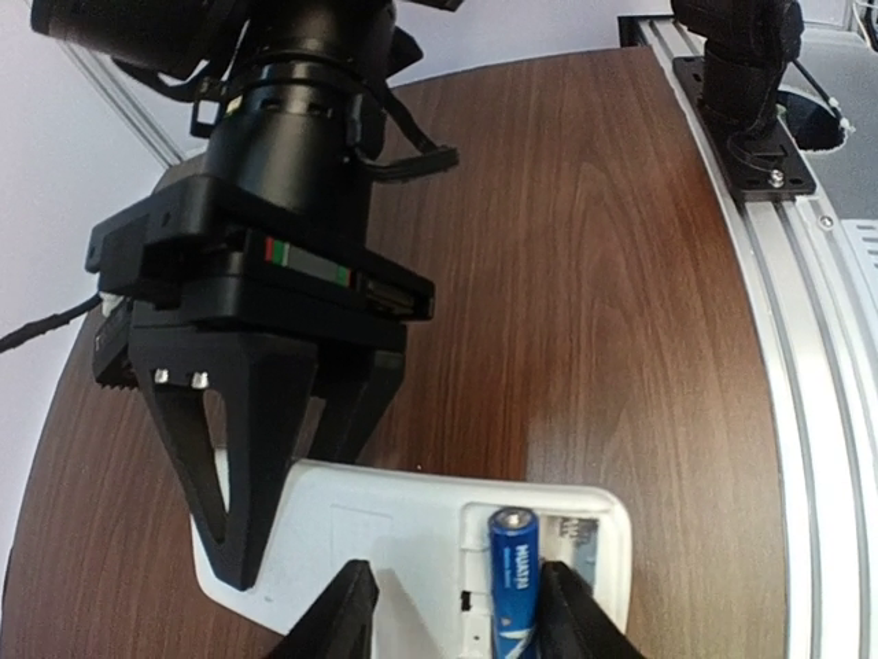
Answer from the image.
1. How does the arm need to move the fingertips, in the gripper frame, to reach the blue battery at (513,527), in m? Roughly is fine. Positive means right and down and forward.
(0.01, -0.02, 0.00)
